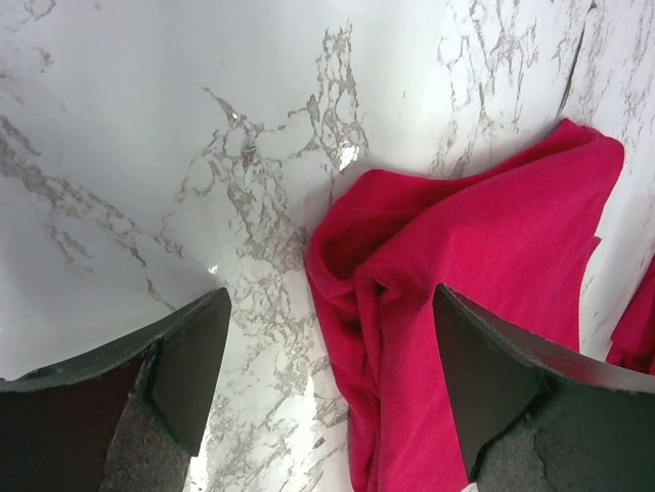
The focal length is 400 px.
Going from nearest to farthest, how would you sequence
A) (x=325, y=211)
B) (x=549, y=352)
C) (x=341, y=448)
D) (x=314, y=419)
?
1. (x=549, y=352)
2. (x=325, y=211)
3. (x=314, y=419)
4. (x=341, y=448)

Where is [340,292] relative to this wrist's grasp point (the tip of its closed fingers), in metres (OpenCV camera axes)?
(0.004, -0.001, 0.009)

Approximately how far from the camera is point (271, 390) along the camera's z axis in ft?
0.603

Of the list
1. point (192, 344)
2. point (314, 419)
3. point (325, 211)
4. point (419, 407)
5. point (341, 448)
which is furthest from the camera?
point (341, 448)

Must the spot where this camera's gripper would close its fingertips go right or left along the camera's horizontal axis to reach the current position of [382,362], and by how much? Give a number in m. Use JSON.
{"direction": "right", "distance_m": 0.022}

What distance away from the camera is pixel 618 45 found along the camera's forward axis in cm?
23.6

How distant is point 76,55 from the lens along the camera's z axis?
10.3 cm

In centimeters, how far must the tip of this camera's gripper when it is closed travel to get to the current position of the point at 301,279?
2.5

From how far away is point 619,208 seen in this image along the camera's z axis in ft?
1.049

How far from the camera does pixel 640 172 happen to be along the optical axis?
317mm

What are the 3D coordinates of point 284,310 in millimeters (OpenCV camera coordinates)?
(-21, 26, 171)

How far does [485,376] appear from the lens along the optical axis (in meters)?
0.097

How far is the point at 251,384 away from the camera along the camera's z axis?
176 mm

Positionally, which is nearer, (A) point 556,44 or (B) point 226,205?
(B) point 226,205

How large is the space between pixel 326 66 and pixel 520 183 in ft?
0.366

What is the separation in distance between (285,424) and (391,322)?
8.5 cm

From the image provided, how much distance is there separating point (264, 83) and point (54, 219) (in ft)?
0.248

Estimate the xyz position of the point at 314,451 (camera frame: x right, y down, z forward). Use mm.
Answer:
(-10, 111, 218)

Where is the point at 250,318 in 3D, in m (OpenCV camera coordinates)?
(-0.034, 0.029, 0.163)

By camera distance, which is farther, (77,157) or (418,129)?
(418,129)

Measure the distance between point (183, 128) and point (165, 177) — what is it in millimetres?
16

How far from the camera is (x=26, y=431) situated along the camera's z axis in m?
0.053

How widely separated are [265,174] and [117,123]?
4.9cm

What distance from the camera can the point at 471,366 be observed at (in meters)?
0.107

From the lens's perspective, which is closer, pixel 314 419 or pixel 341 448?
pixel 314 419

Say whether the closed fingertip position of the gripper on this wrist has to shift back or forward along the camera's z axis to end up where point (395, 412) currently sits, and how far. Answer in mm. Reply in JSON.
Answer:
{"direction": "forward", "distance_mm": 28}
